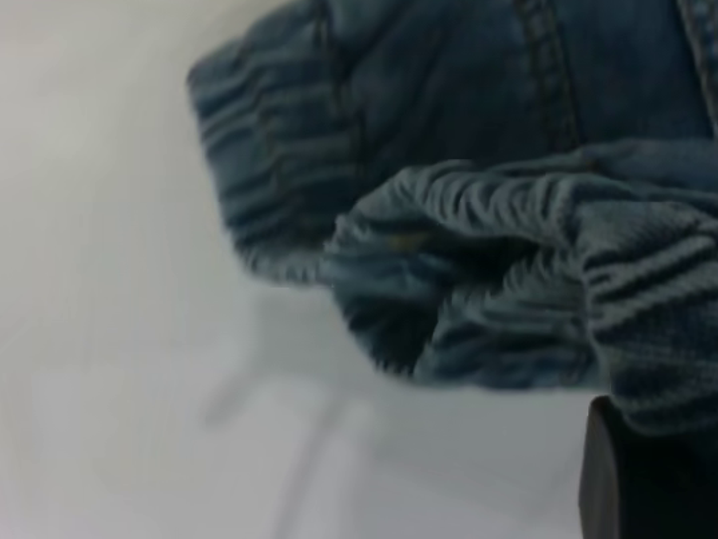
Input: Tell me which of the point at column 95, row 460 and the point at column 715, row 443 sits nearer to the lens.
Output: The point at column 715, row 443.
Input: Does the point at column 254, row 536 sit beyond the 54 cm mark from the camera? (Y/N)
Output: N.
Input: What is the Euclidean distance between the point at column 715, row 443 and the point at column 254, row 536?
Output: Approximately 21.2 cm.
Input: How far away does the point at column 528, row 506 sit from the point where this was shot?
Output: Approximately 27.8 cm.
Input: What depth would a depth sensor at the camera report for the point at column 540, row 452?
Output: Approximately 27.5 cm.
Input: What distance is the point at column 213, row 534 from the camera at?
Output: Approximately 28.8 cm.
